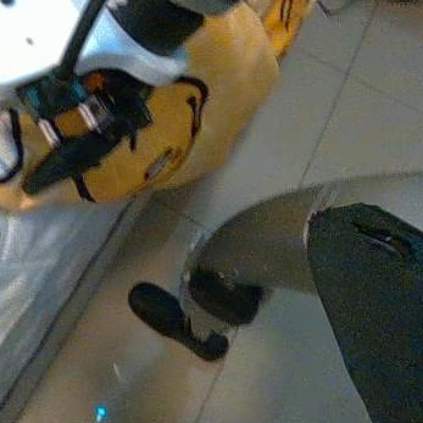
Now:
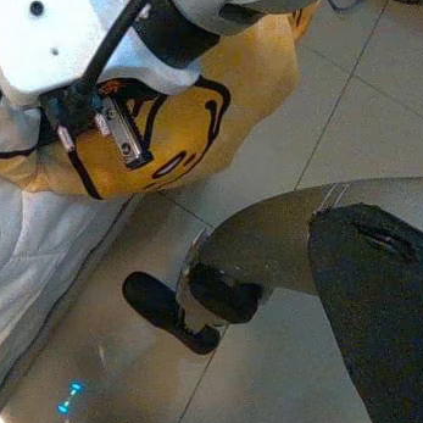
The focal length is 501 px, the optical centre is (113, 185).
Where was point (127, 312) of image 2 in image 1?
[135, 324]
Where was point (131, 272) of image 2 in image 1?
[135, 284]
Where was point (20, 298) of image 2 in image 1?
[11, 305]
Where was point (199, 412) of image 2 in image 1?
[213, 421]
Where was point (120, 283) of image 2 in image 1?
[125, 295]
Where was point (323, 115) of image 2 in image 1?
[321, 116]
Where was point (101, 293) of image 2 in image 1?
[108, 306]
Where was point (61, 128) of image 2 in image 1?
moved
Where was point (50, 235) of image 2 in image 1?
[38, 242]
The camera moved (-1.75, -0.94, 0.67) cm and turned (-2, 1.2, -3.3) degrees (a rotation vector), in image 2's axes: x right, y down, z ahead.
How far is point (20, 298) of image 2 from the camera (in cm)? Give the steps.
Same point in image 1: (11, 305)
Lens distortion: small
Corrected for the turn = (11, 305) rotated by (2, -1.2, 3.3) degrees = (-5, 281)
Disparity in x = -5 - 20 = -25 px
Pixels from centre = -5 - 113 = -118 px
Depth = (focal length · move right - pixels from centre · move ahead) / disparity = (501 · (-1.75) - (-118) · 0.67) / (-25) = (-876.75 - (-79.06)) / (-25) = -797.69 / (-25) = 31.9 cm
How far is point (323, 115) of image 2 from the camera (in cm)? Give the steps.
Same point in image 1: (321, 116)
Lens distortion: small
Corrected for the turn = (321, 116) rotated by (2, -1.2, 3.3) degrees = (314, 111)
Disparity in x = 314 - 323 = -9 px, too small to triangulate
Depth ≈ 101.7 cm
